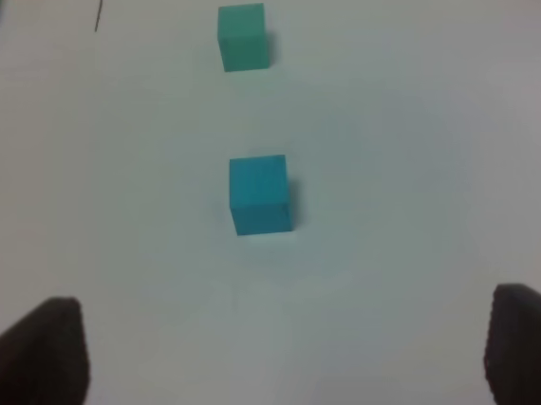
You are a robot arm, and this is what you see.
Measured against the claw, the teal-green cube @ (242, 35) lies left.
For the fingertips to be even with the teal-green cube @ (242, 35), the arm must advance 0.393m.
